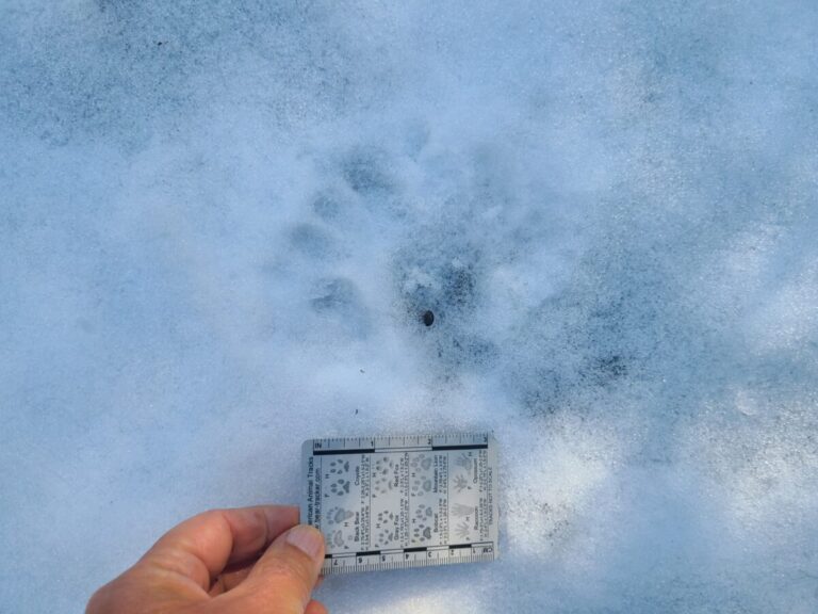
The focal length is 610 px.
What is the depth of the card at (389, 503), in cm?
25.9
